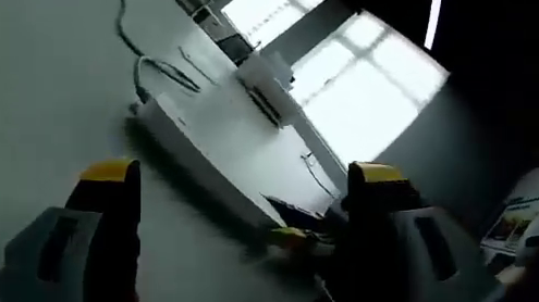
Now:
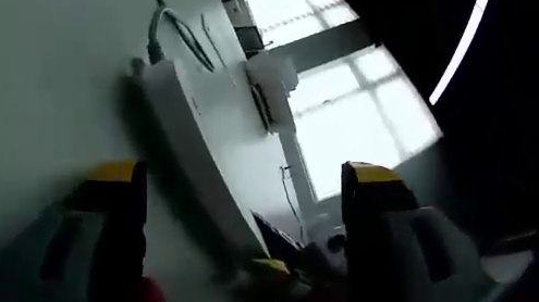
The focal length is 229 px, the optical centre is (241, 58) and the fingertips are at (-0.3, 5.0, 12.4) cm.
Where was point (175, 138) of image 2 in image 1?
[180, 156]
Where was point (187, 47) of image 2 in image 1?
[172, 79]
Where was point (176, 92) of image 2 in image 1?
[168, 120]
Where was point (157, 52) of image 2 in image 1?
[144, 94]
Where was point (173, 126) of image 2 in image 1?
[175, 147]
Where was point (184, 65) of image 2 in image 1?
[171, 96]
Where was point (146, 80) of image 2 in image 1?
[143, 117]
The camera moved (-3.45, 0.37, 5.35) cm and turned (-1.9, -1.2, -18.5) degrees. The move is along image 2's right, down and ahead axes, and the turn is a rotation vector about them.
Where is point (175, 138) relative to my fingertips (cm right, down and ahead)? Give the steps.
Match in image 1: (180, 156)
Lens distortion: too large to triangulate
Depth: about 14.1 cm
Right of the camera: about -4.3 cm
Down from the camera: about 5.3 cm
From the fingertips = (right, down, depth) - fingertips = (-4.3, 5.3, 14.1) - (-0.3, 5.0, 12.4) = (-4.0, 0.3, 1.7) cm
Is that point where the fingertips would close? no
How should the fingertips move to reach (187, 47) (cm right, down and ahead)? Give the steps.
Match in image 1: (172, 79)
Lens distortion: too large to triangulate
Depth: about 33.7 cm
Right of the camera = (x - centre x) * depth / focal length = (187 - 241) * 33.7 / 229 = -7.9 cm
Down from the camera = (y - centre y) * depth / focal length = (47 - 58) * 33.7 / 229 = -1.6 cm
From the fingertips = (right, down, depth) - fingertips = (-7.9, -1.6, 33.7) - (-0.3, 5.0, 12.4) = (-7.6, -6.6, 21.3) cm
Is that point where the fingertips would close? no
